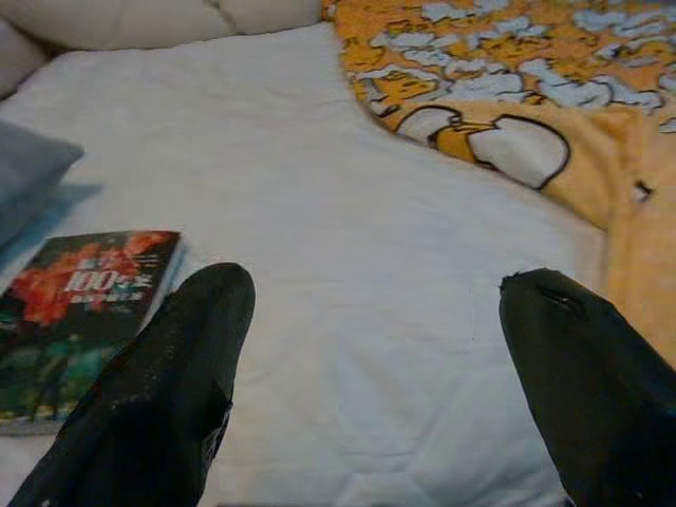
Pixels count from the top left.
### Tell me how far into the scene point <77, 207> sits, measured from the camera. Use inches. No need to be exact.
It's 19in away.

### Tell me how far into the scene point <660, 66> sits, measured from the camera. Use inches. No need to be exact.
It's 29in away.

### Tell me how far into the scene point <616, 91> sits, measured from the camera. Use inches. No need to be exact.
It's 26in away.

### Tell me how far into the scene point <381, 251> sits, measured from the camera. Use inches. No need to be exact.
It's 16in away.

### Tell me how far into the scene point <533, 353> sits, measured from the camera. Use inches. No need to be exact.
It's 3in away.

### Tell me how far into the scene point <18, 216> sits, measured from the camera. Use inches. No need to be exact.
It's 17in away.

